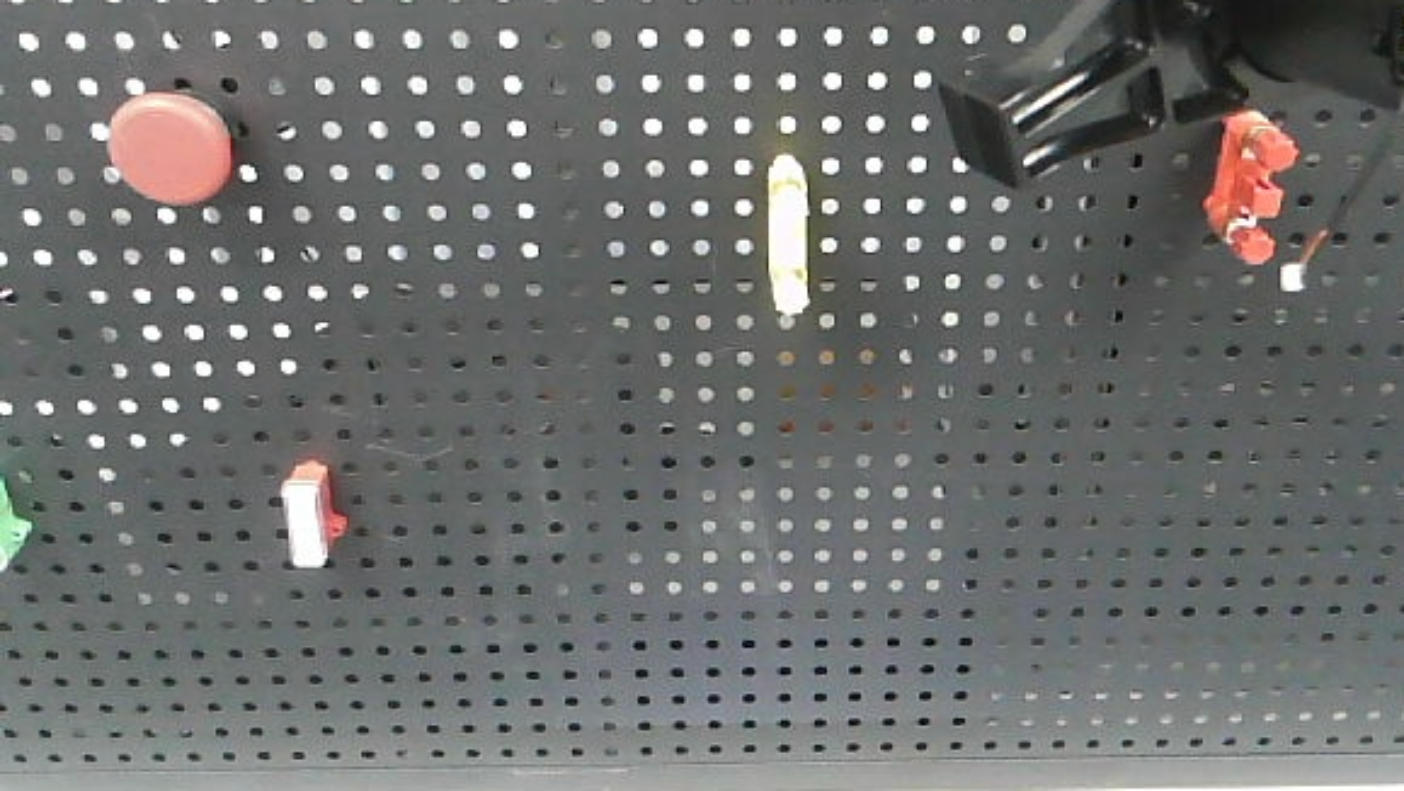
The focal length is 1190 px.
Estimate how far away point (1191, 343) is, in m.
0.465
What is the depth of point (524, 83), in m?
0.411
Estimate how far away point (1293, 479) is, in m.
0.492
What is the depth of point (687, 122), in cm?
42.0
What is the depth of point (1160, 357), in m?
0.467
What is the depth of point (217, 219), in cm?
43.3
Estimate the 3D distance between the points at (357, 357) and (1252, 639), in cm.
39.7
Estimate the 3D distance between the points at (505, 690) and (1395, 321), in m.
0.405
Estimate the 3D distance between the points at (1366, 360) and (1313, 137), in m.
0.099
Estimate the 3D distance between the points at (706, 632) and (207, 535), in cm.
21.2
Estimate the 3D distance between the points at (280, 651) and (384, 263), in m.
0.199
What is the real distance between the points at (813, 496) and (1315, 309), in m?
0.210
